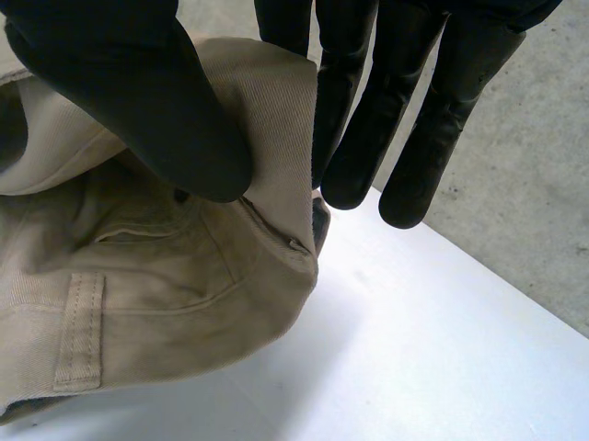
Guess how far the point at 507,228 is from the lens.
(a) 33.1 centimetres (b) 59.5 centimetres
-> b
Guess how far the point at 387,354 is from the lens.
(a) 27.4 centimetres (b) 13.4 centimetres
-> a
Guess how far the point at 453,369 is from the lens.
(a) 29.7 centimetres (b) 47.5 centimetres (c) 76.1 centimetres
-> a
